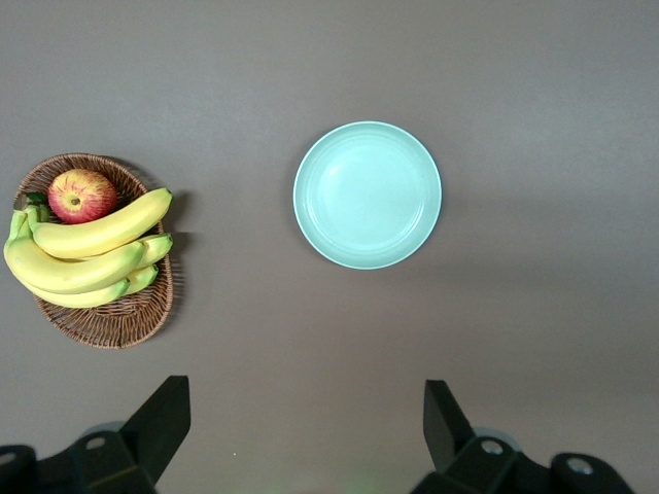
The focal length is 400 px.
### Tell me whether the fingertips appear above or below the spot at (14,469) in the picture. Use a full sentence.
The fingertips appear above the spot at (14,469) in the picture.

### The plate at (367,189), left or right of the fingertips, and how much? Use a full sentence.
The arm's lateral step to align the jaws with the plate at (367,189) is 5.7 centimeters right.

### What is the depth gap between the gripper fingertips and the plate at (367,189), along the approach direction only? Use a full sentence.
Looking down the gripper's axis, the fingertips are behind the plate at (367,189) by 39.9 centimeters.

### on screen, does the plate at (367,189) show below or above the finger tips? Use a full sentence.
In the image, the plate at (367,189) is above the finger tips.

